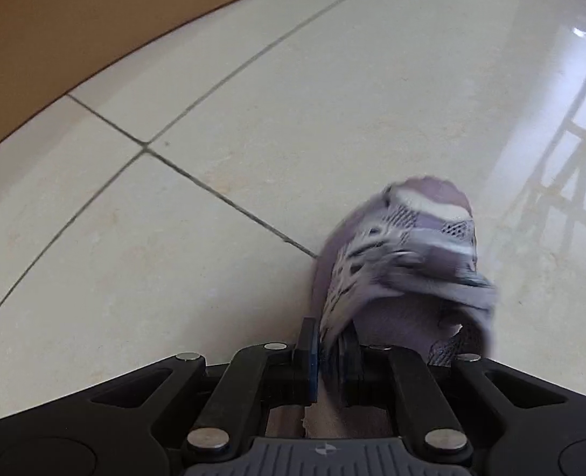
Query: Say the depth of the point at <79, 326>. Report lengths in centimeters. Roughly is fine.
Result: around 23 centimetres
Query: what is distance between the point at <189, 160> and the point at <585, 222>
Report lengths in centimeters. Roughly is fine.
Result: around 31 centimetres
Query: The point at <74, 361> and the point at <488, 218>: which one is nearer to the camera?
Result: the point at <74, 361>
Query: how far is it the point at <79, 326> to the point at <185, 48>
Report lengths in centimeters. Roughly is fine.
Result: around 28 centimetres
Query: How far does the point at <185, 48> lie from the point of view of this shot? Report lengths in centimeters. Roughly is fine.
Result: around 37 centimetres
